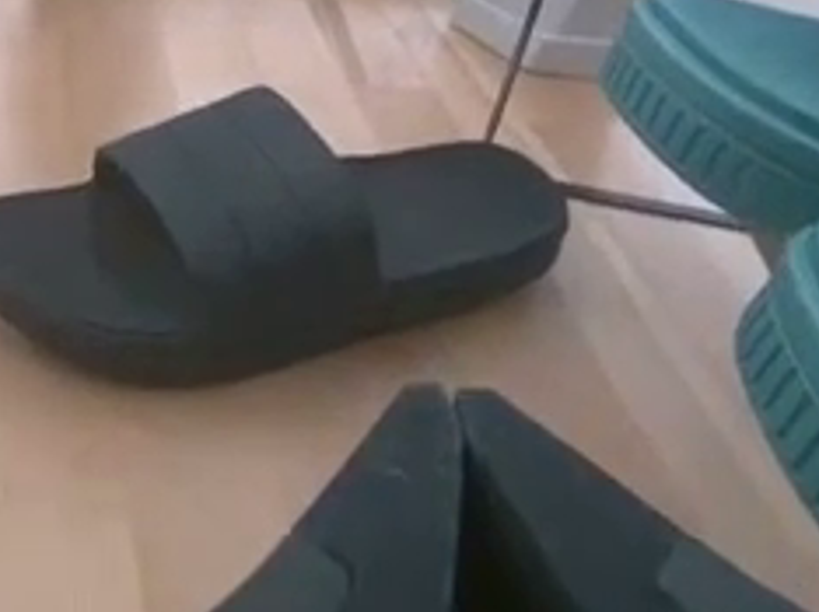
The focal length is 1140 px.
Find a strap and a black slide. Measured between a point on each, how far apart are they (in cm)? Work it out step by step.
Strap: at (232, 176), depth ≈ 38.9 cm
Black slide: at (243, 250), depth ≈ 37.4 cm
Gap in the image plane ≈ 2.6 cm
Depth gap = 38.9 - 37.4 = 1.5 cm
Straight-line distance = sqrt(gap in the image plane^2 + depth gap^2) = sqrt(2.6^2 + 1.5^2) = 3.0 cm
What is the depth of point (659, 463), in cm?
40.6
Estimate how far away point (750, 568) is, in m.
0.37
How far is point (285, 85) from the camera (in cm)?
58.0
